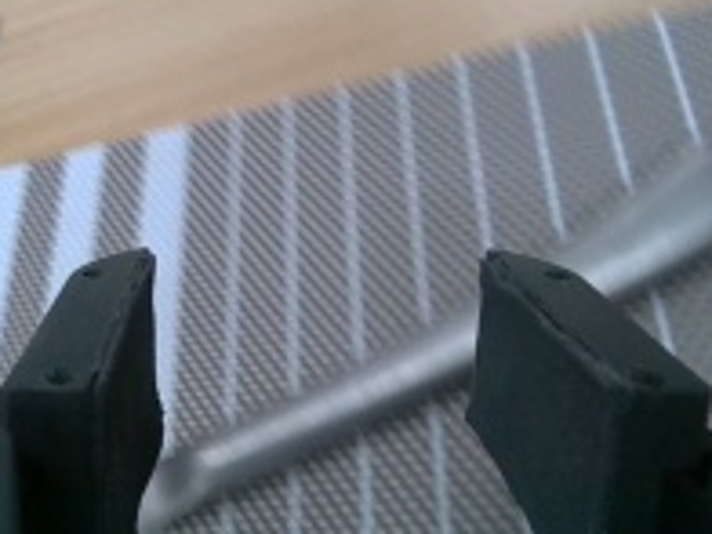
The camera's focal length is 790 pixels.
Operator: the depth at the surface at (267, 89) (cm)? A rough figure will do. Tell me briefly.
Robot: The camera is 18 centimetres from the surface at (267, 89).
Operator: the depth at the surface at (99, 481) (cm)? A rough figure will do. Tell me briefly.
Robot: The camera is 7 centimetres from the surface at (99, 481).
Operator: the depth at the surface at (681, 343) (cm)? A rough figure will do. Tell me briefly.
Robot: The camera is 14 centimetres from the surface at (681, 343).
